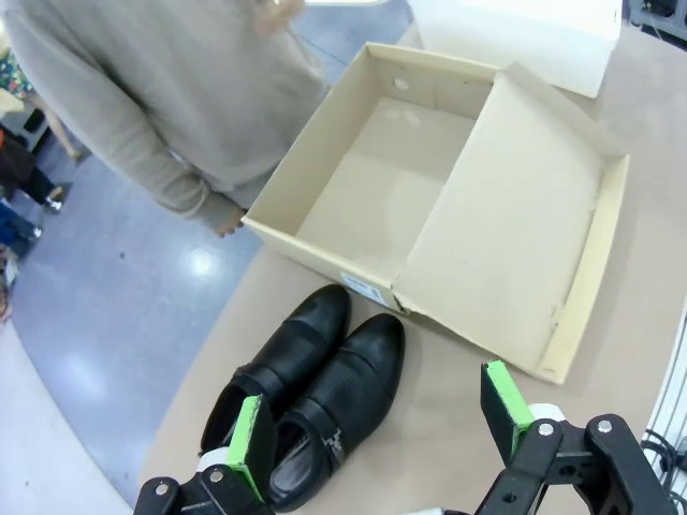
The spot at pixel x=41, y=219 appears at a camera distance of 2.5 meters.
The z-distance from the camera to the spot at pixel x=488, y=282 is 0.4 meters.
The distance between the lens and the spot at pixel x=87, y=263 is 2.1 meters.
